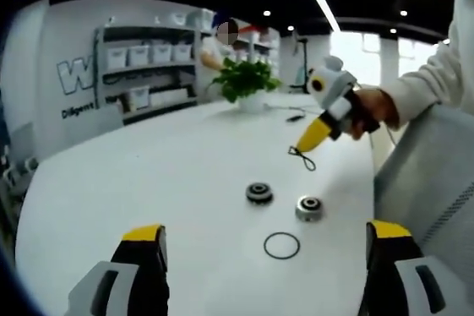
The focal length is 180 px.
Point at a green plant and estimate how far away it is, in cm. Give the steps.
Pixel: (240, 79)
Edges: (218, 84), (269, 68)
Size in the image = sqrt((269 - 218)**2 + (84 - 68)**2) = 53 px
Real size ~ 27.4 cm
Depth = focal length * real size / size in the image = 180 * 27.4 / 53 = 93.1 cm
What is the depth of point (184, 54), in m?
2.087
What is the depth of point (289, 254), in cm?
18.2
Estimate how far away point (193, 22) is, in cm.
214.1
